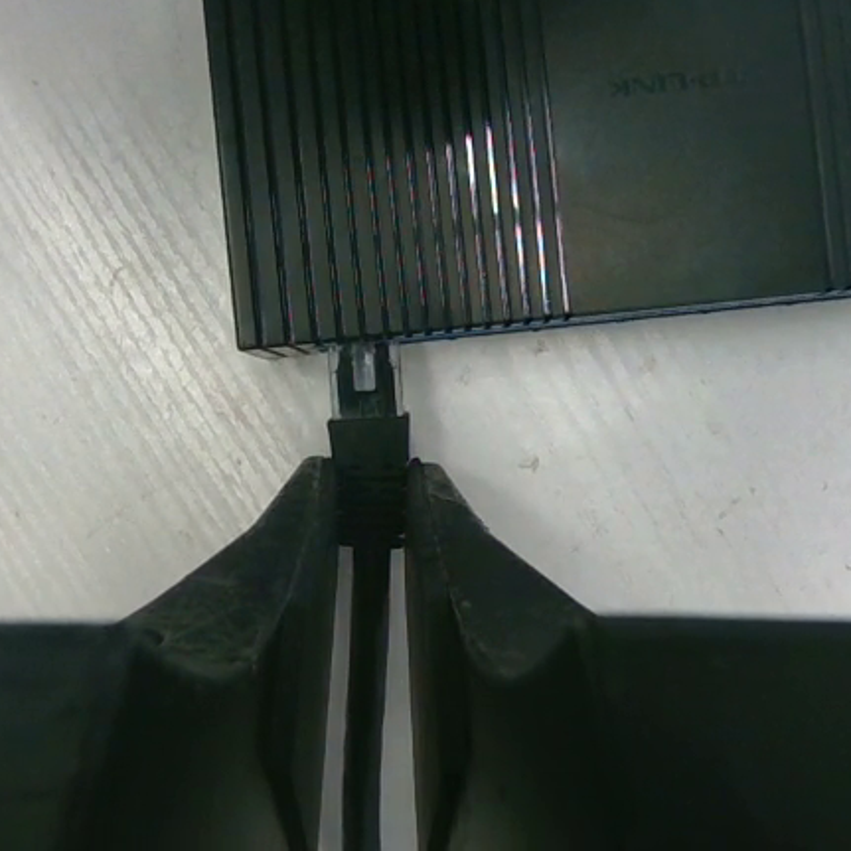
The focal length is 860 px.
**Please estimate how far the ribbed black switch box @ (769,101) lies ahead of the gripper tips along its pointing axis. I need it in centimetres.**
3.1 cm

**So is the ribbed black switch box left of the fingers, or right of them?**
Right

